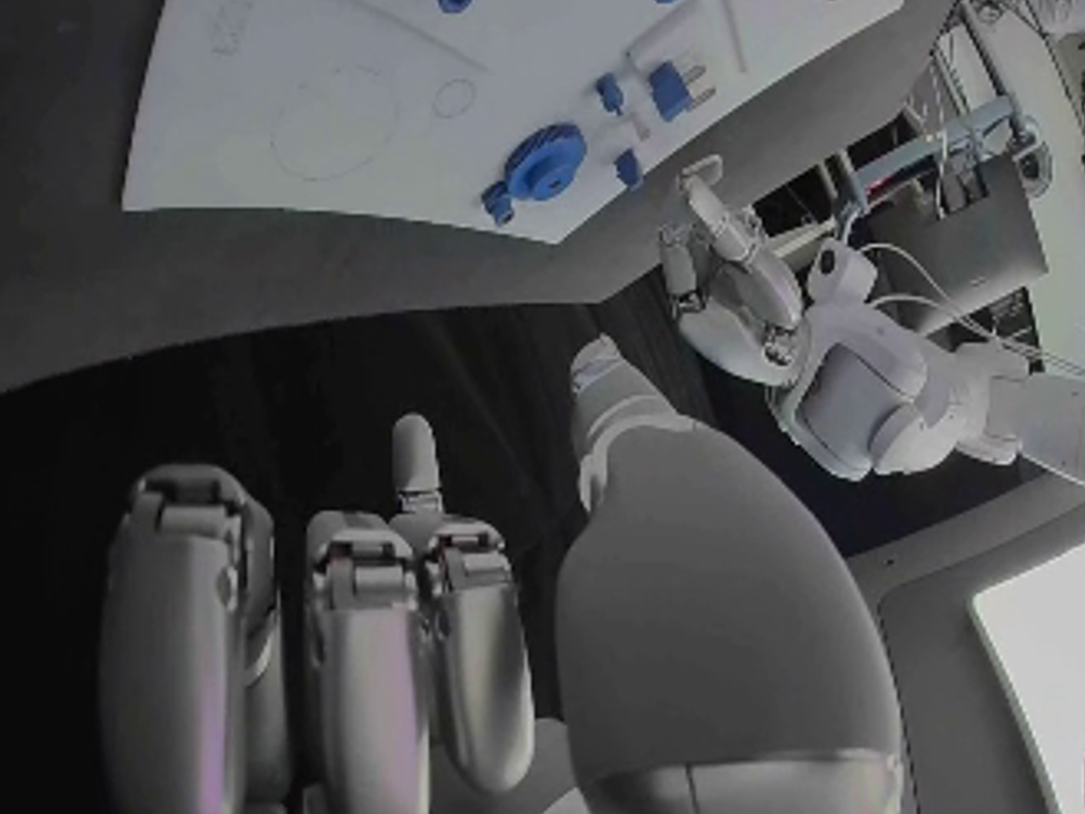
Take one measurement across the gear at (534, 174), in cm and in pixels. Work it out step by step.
Actual size: about 6.1 cm
Edge pixels: (511, 198), (579, 130)
Apparent size = sqrt((579 - 511)^2 + (198 - 130)^2) = 96 px
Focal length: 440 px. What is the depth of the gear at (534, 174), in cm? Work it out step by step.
Depth = focal length * actual size / apparent size = 440 * 6.1 / 96 = 28.0 cm
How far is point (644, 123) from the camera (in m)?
0.278
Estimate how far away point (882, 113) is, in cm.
44.2
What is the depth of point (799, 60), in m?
0.265
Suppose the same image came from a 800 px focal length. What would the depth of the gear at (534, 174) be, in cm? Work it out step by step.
Depth = focal length * actual size / apparent size = 800 * 6.1 / 96 = 50.8 cm
